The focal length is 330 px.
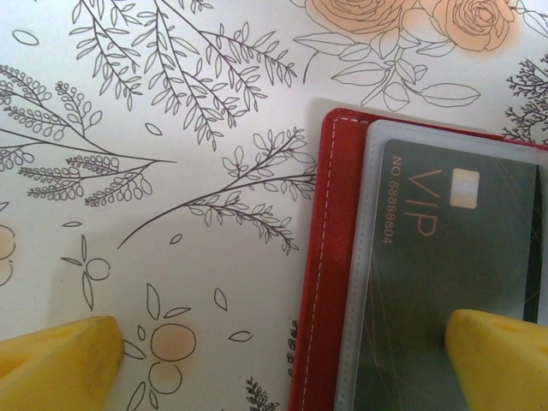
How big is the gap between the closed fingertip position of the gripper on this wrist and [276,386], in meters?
0.02

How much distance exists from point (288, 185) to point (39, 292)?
0.256ft

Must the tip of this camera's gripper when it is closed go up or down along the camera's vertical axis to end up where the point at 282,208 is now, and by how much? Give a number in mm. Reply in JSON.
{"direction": "up", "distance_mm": 34}

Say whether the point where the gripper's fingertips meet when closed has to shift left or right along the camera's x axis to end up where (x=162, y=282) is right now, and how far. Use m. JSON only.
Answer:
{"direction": "left", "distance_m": 0.035}

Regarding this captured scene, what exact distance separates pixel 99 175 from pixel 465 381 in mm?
116

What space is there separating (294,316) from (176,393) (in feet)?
0.13

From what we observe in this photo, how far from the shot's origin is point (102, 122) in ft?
0.33

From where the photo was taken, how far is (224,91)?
0.10m

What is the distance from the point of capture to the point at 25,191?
0.10 m

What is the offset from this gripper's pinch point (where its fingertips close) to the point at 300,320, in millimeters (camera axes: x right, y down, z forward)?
(5, -1, 4)

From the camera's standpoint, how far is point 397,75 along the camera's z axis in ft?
0.36

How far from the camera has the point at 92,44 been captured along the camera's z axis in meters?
0.10

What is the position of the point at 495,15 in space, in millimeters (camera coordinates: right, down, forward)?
(75, -66, 114)

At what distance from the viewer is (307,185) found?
0.339ft

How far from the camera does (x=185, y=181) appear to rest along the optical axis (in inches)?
3.95

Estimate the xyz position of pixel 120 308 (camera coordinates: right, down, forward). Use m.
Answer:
(-0.045, 0.030, 0.096)

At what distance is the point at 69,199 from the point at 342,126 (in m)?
0.08

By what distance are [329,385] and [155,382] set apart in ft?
0.16

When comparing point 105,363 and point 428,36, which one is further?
point 428,36

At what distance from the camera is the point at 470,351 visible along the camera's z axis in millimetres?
83

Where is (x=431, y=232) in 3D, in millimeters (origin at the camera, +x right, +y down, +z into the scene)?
(44, 7, 94)

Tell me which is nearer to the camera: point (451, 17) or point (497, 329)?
point (497, 329)

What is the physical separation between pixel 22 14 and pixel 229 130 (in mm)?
72

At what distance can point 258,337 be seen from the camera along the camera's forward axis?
0.322ft

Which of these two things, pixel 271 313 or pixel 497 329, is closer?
pixel 497 329
